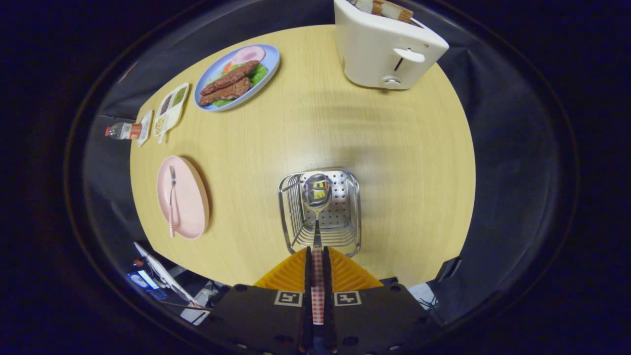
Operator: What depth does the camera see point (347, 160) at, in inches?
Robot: 9.2 in
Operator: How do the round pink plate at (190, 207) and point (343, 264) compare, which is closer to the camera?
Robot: Point (343, 264)
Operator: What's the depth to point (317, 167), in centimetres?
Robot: 23.8 cm
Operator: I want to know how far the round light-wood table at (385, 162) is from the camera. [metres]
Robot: 0.228 m
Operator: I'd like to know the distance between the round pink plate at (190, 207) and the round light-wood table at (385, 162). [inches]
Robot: 15.9 in
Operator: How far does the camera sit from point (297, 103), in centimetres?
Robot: 22.9 cm
